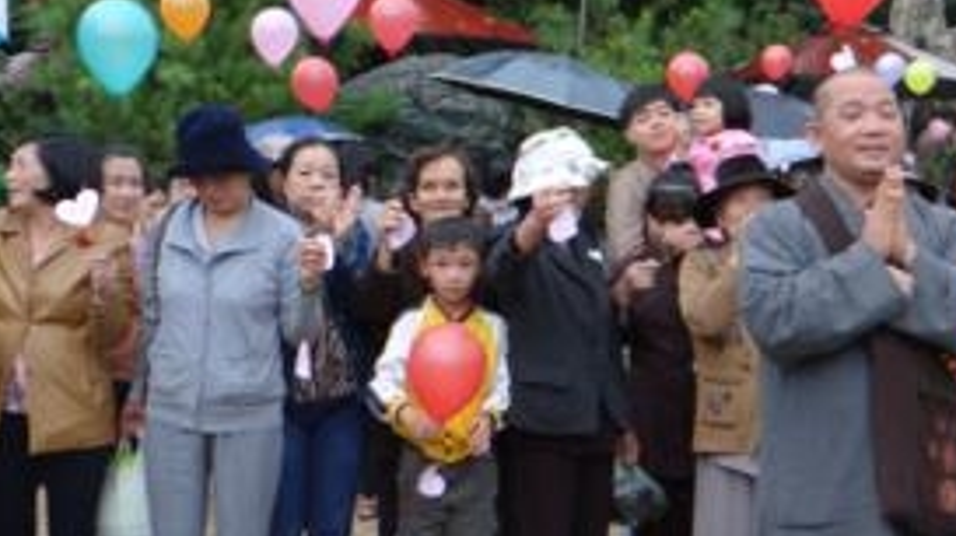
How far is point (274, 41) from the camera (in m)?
10.258
